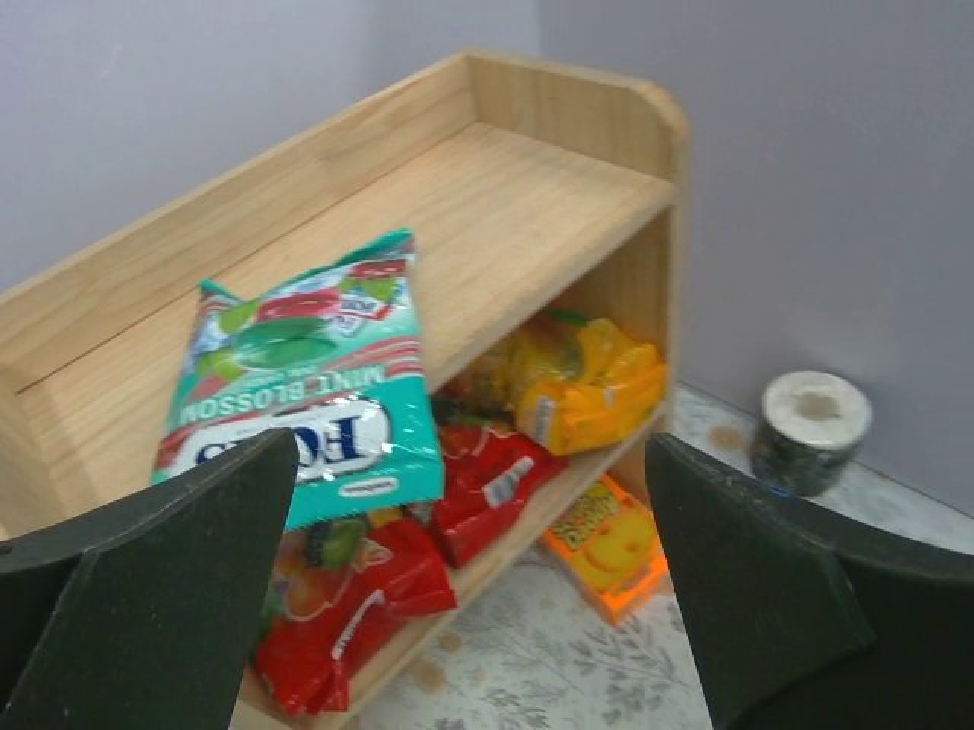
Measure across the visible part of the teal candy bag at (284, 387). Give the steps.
True size ≈ 12.0 cm
Edge pixels: (173, 402), (422, 369)
Size in pixels = √((422 - 173)² + (402 - 369)²) = 251 px
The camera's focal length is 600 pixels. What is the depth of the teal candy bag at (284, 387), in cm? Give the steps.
Depth = focal length · true size / size in pixels = 600 · 12.0 / 251 = 28.7 cm
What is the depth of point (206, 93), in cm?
41.2
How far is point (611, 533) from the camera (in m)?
0.632
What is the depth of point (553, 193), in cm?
37.8
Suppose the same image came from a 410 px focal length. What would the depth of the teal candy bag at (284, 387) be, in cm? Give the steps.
Depth = focal length · true size / size in pixels = 410 · 12.0 / 251 = 19.6 cm
